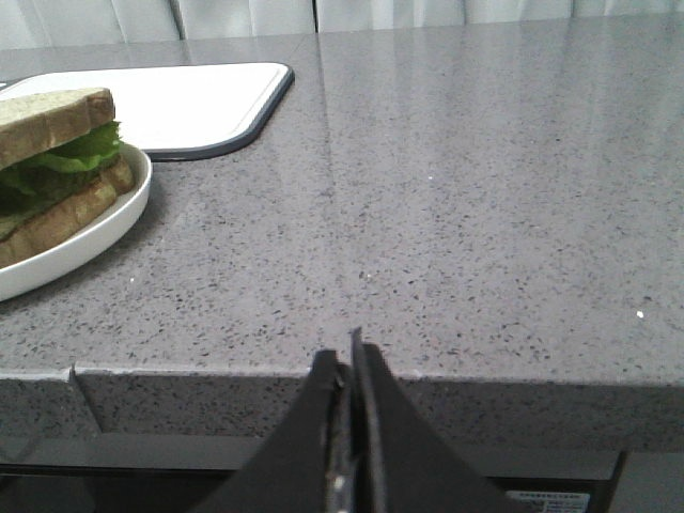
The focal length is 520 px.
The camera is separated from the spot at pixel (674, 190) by 29.3 centimeters.
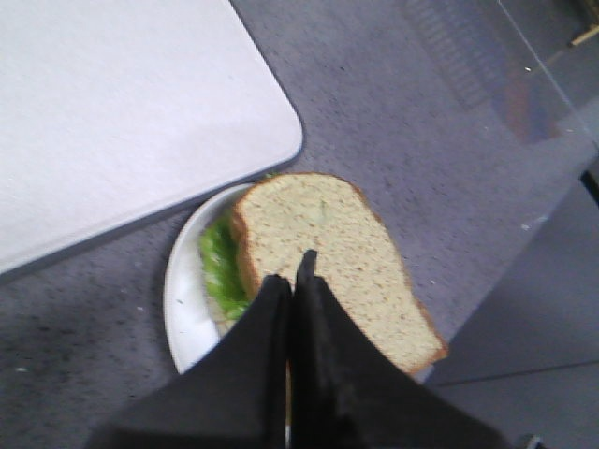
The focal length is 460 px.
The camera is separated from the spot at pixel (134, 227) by 28.6 centimeters.
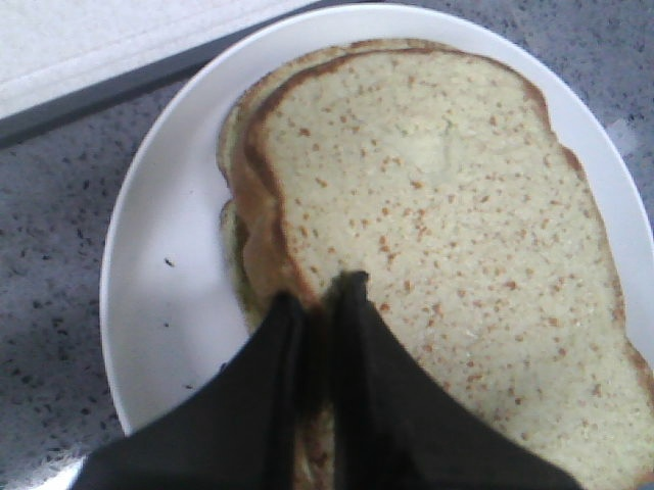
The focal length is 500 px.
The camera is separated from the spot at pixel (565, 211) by 14.4 centimeters.
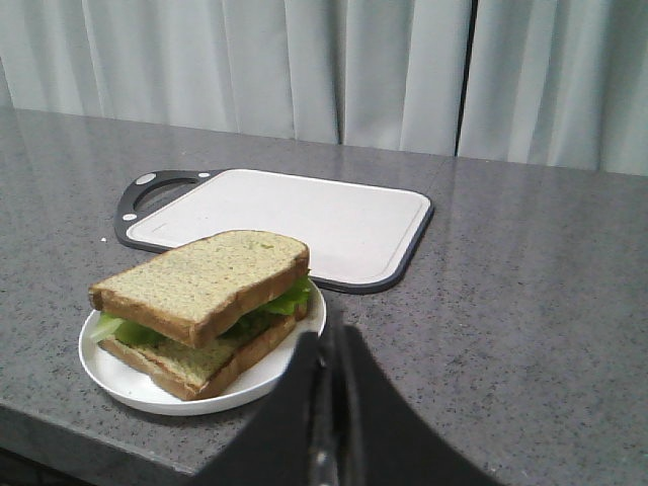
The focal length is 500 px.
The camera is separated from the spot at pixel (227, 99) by 90.6 centimeters.
